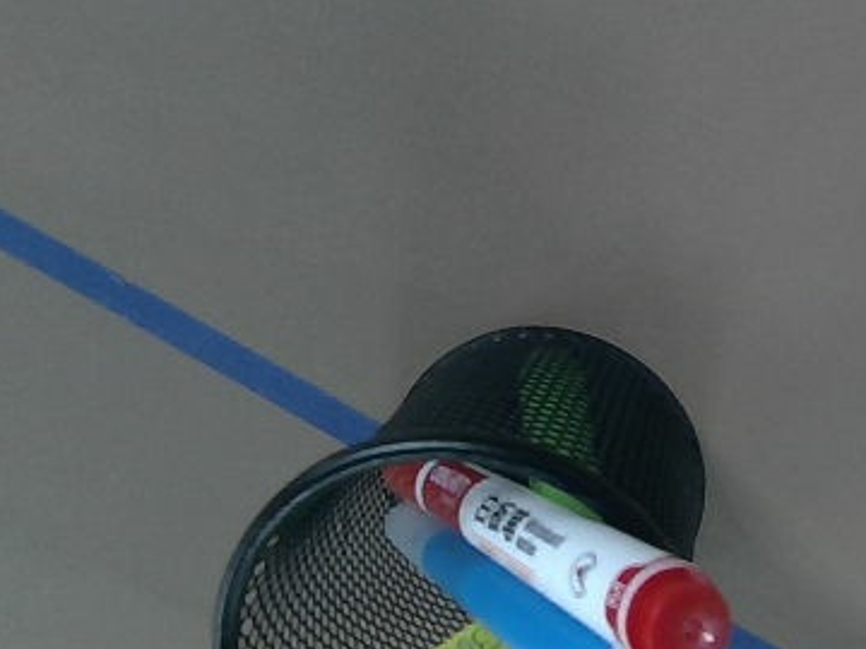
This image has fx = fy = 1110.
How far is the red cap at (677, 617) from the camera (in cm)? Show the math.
Real size ≈ 1.6 cm
Endpoints: (620, 598), (730, 635)
Size in the image = √((730 - 620)² + (635 - 598)²) = 116 px
Distance = focal length × real size / size in the image = 1110 × 1.6 / 116 = 15.3 cm
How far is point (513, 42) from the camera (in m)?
0.259
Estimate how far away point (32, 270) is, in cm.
29.0
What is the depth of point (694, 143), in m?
0.259
